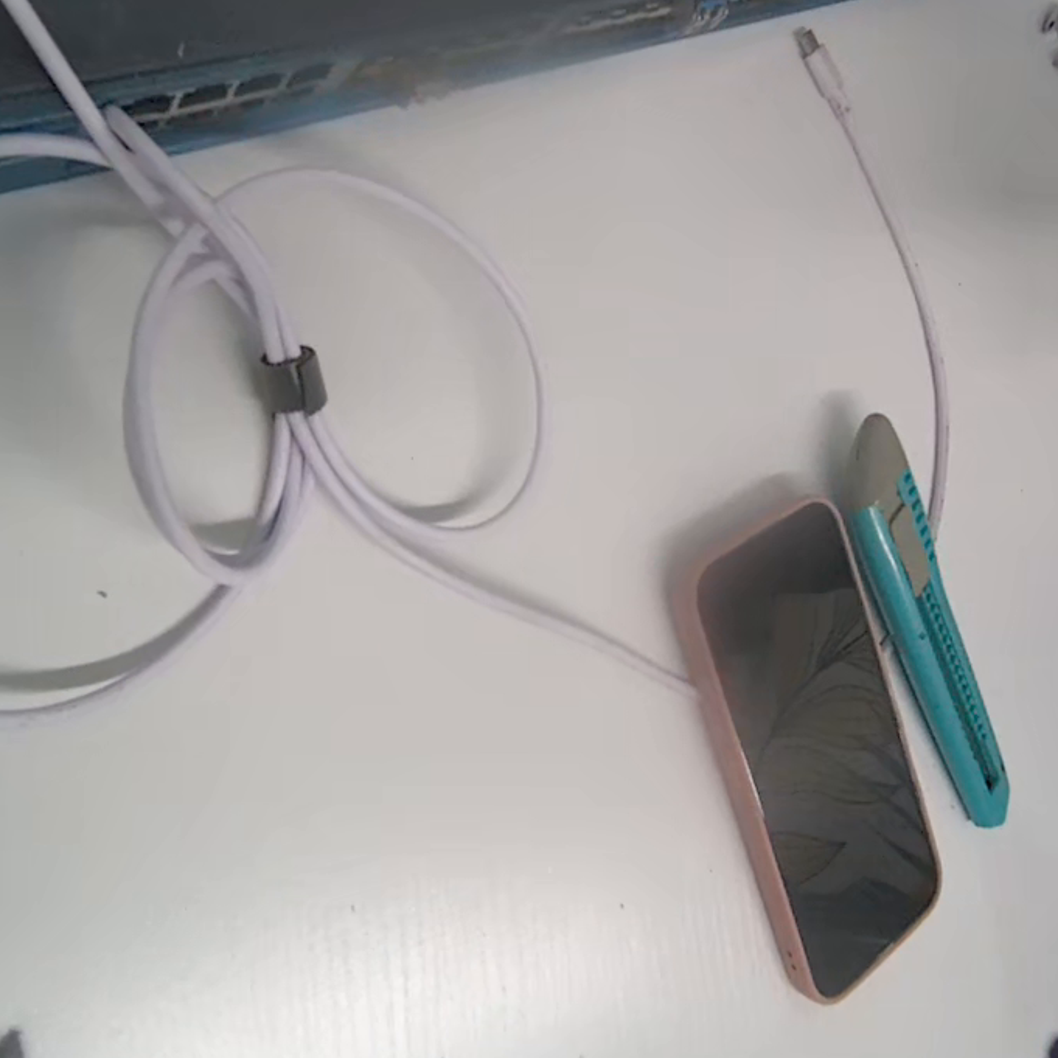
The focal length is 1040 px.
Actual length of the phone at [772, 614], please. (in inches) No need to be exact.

6 in

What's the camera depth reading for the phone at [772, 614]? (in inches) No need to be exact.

14 in

